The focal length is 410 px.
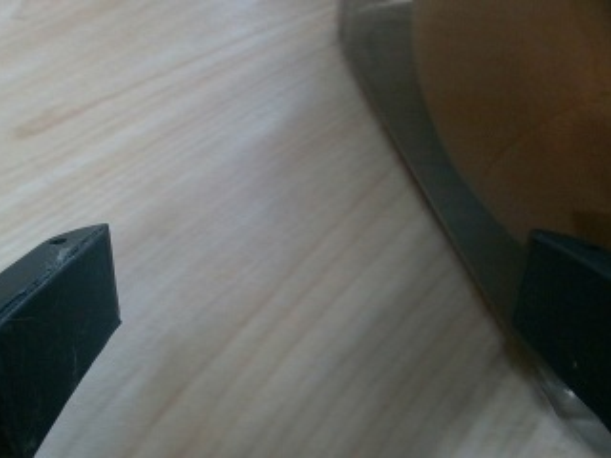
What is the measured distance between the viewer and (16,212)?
124 mm

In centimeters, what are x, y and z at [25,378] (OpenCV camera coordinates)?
(-4.2, 2.3, 5.9)

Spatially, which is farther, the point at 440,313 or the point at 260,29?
the point at 260,29

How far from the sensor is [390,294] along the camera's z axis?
0.133m

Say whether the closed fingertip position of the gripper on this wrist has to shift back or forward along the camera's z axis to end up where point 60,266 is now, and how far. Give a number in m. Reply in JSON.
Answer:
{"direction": "back", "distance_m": 0.045}

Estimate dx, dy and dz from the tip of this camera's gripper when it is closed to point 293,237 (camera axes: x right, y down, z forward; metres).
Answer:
(-0.006, -0.004, 0.023)

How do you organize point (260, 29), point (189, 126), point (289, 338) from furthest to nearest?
point (260, 29) → point (189, 126) → point (289, 338)

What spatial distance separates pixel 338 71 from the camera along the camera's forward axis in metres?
0.172

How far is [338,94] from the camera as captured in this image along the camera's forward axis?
167 millimetres

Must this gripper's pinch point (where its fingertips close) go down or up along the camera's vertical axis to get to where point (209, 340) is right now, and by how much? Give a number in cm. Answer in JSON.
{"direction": "down", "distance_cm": 2.6}

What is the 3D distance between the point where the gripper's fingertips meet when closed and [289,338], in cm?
2.8

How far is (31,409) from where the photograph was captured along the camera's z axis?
60mm

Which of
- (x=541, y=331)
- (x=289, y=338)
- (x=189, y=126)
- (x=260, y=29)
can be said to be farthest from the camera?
(x=260, y=29)

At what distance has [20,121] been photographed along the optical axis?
0.139 metres

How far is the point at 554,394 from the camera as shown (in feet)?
0.418

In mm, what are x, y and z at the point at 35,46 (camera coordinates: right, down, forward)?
(-107, -72, 154)

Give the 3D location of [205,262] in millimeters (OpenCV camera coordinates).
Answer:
(-31, 10, 127)

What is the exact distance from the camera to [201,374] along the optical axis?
0.113 metres

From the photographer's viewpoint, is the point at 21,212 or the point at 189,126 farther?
the point at 189,126

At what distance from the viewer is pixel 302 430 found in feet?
0.365

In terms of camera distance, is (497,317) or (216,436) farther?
(497,317)

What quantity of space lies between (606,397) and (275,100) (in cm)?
13.2

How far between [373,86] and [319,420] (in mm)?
126

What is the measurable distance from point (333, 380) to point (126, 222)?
0.263 feet

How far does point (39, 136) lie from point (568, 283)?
0.522 feet

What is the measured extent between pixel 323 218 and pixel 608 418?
88 mm

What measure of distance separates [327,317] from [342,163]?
5.7cm
